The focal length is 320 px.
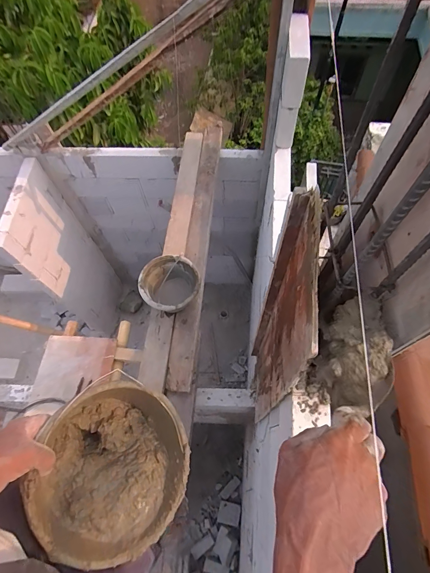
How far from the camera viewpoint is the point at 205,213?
5.829ft

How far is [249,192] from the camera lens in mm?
2271

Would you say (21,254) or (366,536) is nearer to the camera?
(366,536)

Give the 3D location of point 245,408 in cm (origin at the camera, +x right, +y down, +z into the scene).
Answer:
(13.6, 54.6, 143.8)

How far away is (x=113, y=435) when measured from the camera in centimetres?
56.1

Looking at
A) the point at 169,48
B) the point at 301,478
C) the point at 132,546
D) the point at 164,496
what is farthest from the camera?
the point at 169,48

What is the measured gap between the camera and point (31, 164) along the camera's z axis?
204.1 cm

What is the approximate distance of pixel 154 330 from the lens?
1417mm

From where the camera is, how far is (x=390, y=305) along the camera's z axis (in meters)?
0.423

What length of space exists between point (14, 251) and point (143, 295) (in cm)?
111.4

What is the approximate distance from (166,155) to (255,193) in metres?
0.662

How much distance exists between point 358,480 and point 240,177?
211.0 centimetres

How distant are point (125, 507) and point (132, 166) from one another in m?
2.008

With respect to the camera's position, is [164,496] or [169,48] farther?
[169,48]

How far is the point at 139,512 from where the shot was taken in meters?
0.528

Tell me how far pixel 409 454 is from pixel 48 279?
2257mm

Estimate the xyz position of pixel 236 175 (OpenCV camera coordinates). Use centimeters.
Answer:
(14.4, -75.2, 216.9)

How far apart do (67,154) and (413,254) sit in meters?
2.237

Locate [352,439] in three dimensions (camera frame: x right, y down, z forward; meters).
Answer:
(0.124, 0.138, 0.290)

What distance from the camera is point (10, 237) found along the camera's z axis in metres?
1.949

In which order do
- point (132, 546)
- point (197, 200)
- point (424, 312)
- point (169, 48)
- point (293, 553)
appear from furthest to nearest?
point (197, 200), point (169, 48), point (132, 546), point (424, 312), point (293, 553)

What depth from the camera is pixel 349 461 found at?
0.901ft

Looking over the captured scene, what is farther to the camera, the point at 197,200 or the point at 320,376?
the point at 197,200
